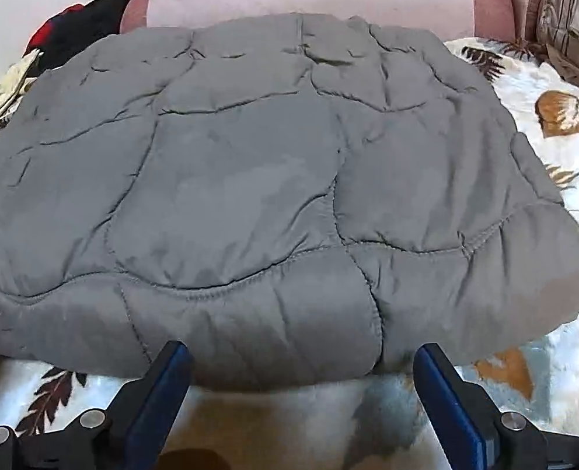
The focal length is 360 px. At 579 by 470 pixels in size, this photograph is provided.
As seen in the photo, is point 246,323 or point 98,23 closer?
point 246,323

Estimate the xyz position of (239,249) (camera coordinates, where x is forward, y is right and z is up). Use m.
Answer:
(0.140, -0.020, -0.006)

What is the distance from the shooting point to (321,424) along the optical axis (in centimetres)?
15.5

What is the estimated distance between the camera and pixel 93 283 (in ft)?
0.461

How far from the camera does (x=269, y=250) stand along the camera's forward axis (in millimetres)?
139

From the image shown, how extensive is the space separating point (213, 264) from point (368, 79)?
0.150 meters

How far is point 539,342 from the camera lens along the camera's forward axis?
15.3 cm

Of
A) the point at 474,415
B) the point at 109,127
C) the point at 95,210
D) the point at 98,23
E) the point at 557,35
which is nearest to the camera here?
the point at 474,415

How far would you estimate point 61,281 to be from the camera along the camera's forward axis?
0.142 m

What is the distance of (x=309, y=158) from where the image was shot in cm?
16.1

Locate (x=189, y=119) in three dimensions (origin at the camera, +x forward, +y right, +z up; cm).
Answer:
(18.0, -5.3, 6.2)

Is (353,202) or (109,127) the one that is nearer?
(353,202)

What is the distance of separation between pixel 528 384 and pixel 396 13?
2.044ft

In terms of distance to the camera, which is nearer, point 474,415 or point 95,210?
point 474,415

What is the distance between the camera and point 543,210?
0.427 ft

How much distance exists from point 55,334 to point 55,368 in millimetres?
62

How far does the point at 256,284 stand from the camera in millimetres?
135

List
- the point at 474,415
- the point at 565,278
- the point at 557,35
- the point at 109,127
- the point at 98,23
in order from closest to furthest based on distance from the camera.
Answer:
the point at 474,415, the point at 565,278, the point at 109,127, the point at 557,35, the point at 98,23

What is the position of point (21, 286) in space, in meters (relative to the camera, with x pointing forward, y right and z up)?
(0.144, -0.137, -0.024)

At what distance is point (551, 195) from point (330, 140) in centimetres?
11.1

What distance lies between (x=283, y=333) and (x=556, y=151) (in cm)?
32.7

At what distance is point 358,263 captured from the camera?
0.134 m

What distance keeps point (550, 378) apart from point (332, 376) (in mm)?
117
